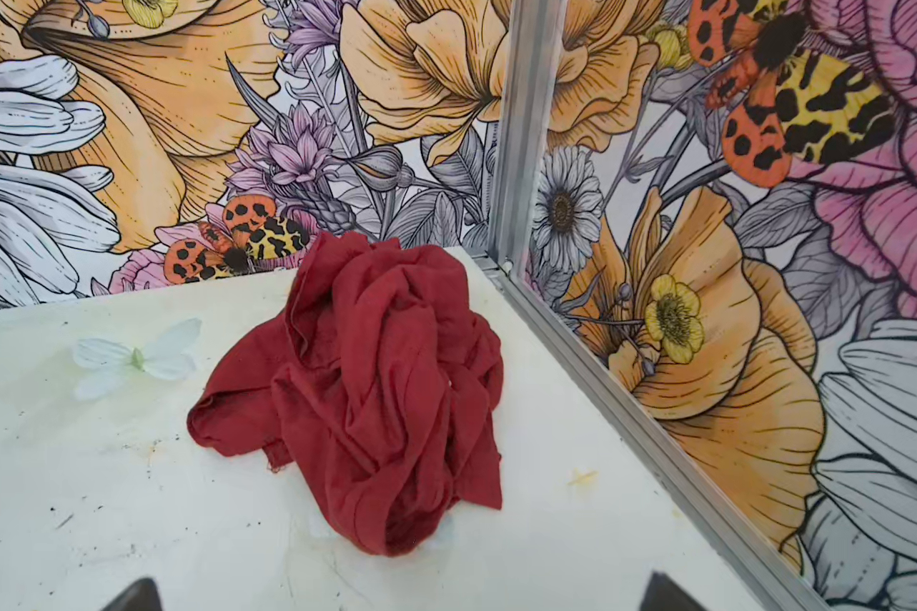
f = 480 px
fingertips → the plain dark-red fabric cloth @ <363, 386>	171 mm
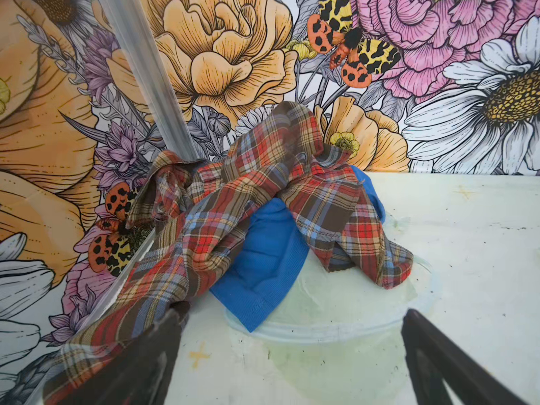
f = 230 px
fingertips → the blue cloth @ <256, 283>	211 mm
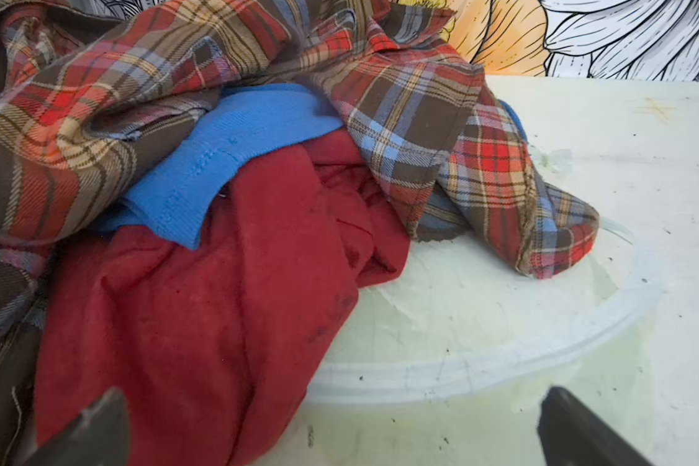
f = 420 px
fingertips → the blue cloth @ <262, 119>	148 mm
